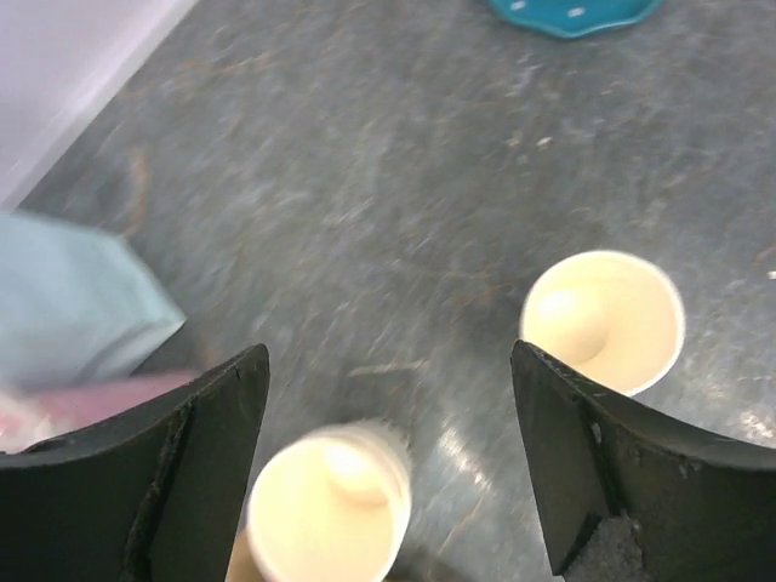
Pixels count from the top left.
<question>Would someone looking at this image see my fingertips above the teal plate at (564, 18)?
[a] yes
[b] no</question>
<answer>[b]</answer>
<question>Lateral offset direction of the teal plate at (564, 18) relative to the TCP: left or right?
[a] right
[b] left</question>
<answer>[a]</answer>
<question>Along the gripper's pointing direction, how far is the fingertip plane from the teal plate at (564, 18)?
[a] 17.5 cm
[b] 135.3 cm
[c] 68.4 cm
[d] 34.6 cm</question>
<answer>[d]</answer>
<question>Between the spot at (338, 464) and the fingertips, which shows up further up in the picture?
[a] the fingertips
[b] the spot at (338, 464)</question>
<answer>[a]</answer>
